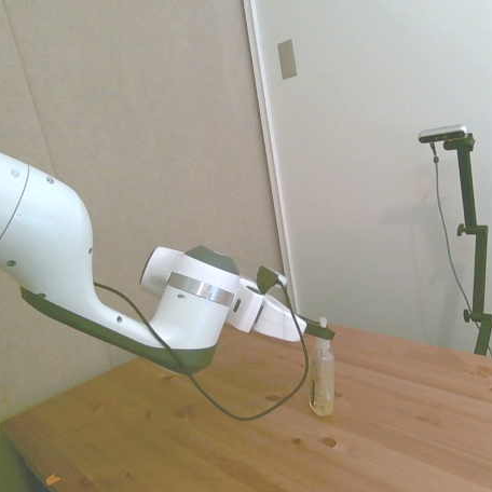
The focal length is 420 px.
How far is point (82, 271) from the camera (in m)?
0.468
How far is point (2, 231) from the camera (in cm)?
41.9
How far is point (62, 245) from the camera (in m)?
0.443
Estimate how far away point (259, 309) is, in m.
0.659
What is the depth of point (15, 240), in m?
0.414
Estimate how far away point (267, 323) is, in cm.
65.8
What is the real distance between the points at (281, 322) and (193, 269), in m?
0.164
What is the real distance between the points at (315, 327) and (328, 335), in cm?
3.5
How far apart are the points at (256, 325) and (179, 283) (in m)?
0.145
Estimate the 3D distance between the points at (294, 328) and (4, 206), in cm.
40.9
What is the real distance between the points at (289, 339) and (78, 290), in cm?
31.4
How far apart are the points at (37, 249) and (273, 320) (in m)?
0.336
